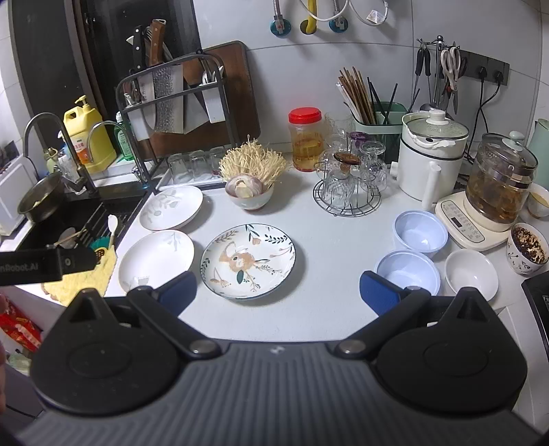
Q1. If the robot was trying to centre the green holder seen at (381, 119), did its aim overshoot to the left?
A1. Yes.

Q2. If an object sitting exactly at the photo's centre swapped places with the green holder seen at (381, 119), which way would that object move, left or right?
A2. Right.

